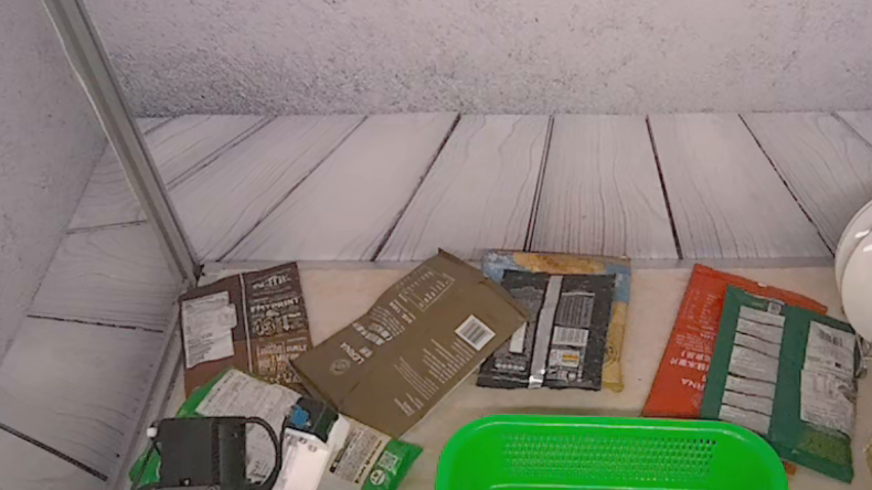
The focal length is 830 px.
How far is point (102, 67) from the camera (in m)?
1.003
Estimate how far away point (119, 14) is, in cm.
97.2
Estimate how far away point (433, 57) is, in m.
1.019
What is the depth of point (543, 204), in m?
1.187
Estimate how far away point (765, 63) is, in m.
1.026
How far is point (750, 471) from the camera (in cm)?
91.7
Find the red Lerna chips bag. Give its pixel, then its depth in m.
(679, 387), 1.077 m
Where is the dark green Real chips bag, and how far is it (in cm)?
(785, 369), 108.4 cm
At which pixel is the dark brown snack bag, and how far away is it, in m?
(240, 319), 1.149 m
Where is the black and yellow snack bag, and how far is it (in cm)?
(575, 304), 112.5 cm
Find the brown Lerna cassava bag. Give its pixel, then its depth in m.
(391, 361), 1.088 m
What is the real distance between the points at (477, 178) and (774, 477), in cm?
55.5
